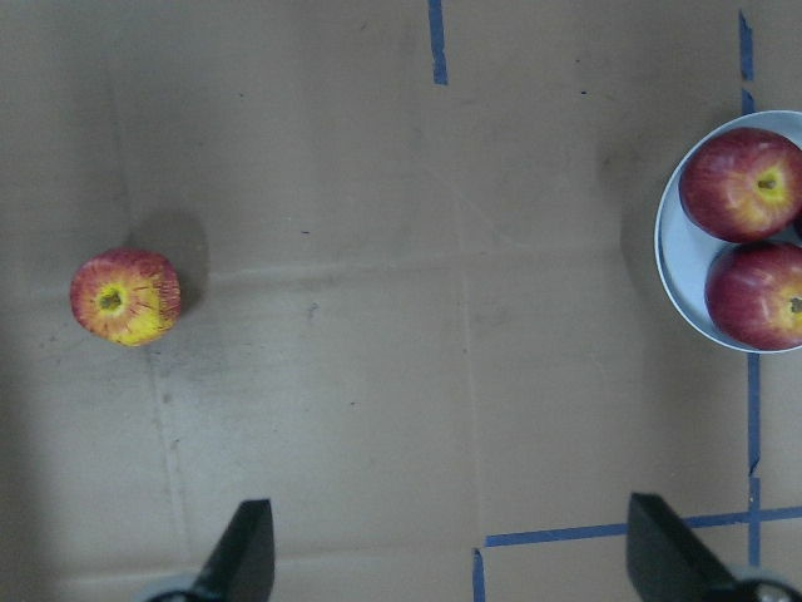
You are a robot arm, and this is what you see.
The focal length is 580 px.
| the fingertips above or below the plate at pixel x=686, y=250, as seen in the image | below |
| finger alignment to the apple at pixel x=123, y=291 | 8.0 inches left; 1.6 inches up |
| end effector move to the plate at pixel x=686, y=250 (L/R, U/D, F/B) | 8.1 inches right; 2.7 inches up; 12.0 inches forward |
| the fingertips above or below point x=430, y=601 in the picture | above |
